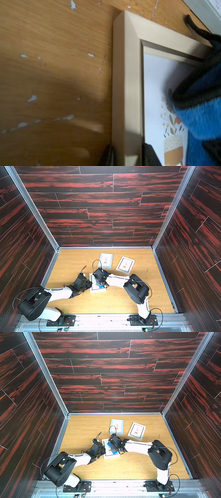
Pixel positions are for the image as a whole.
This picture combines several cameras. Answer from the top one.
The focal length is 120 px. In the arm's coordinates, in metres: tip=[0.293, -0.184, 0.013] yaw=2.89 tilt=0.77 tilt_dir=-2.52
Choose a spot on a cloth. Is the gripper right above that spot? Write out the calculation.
Cloth: at (216, 108)
Spot straight below the gripper: (124, 148)
Error right in the picture ≈ 0.066 m
Error up in the picture ≈ 0.029 m
Picture right, in the arm's axes = (cos(yaw), sin(yaw)) = (cos(2.89), sin(2.89)) = (-0.969, 0.249)
Picture up, in the arm's axes = (-sin(yaw), cos(yaw)) = (-0.249, -0.969)
Move = error right × picture right + error up × picture up = 0.066 × (-0.969, 0.249) + 0.029 × (-0.249, -0.969) = (-0.071, -0.012) m
New position = tip + move = (0.293, -0.184) + (-0.071, -0.012) = (0.222, -0.196) m
Length of the move = √((-0.071)² + (-0.012)²) = 0.072 m
Lined up (within 0.02 m)? 0.072 ≥ 0.02, so no
